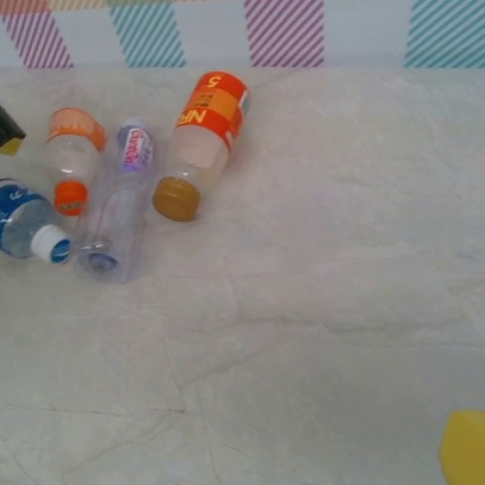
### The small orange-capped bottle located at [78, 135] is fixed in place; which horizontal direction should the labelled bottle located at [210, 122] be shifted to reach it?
left

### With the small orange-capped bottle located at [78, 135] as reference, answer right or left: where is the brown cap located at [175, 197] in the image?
right

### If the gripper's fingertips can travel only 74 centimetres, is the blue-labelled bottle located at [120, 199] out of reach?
nope

